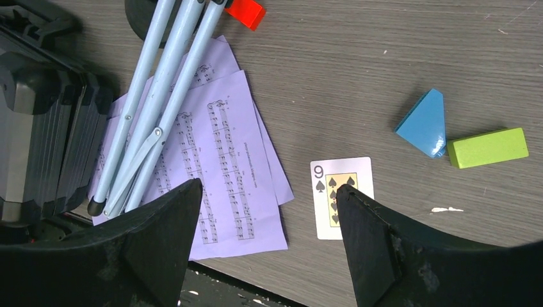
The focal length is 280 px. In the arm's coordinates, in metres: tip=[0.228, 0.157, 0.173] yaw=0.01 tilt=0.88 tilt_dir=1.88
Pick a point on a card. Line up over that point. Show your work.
Card: at (334, 173)
Going straight down, the gripper lands at: (319, 161)
Error right in the image ≈ 0.016 m
Error up in the image ≈ -0.012 m
Image right, in the arm's axes = (cos(yaw), sin(yaw)) = (cos(0.01), sin(0.01)) = (1.000, 0.010)
Image up, in the arm's axes = (-sin(yaw), cos(yaw)) = (-0.010, 1.000)
Move = error right · image right + error up · image up = 0.016 · (1.000, 0.010) + (-0.012) · (-0.010, 1.000) = (0.016, -0.012) m
New position = tip + move = (0.228, 0.157) + (0.016, -0.012) = (0.244, 0.145) m
Length of the move = √(0.016² + (-0.012)²) = 0.02000 m
Lined up before the move (within 0.02 m)? 0.02000 ≥ 0.02, so no
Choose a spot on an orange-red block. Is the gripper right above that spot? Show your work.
Orange-red block: at (253, 15)
Going straight down, the gripper lands at: (319, 161)
Error right in the image ≈ -0.068 m
Error up in the image ≈ 0.157 m
Image right, in the arm's axes = (cos(yaw), sin(yaw)) = (cos(0.01), sin(0.01)) = (1.000, 0.010)
Image up, in the arm's axes = (-sin(yaw), cos(yaw)) = (-0.010, 1.000)
Move = error right · image right + error up · image up = -0.068 · (1.000, 0.010) + 0.157 · (-0.010, 1.000) = (-0.070, 0.156) m
New position = tip + move = (0.228, 0.157) + (-0.070, 0.156) = (0.158, 0.313) m
Length of the move = √((-0.070)² + 0.156²) = 0.171 m
Lined up (within 0.02 m)? 0.171 ≥ 0.02, so no
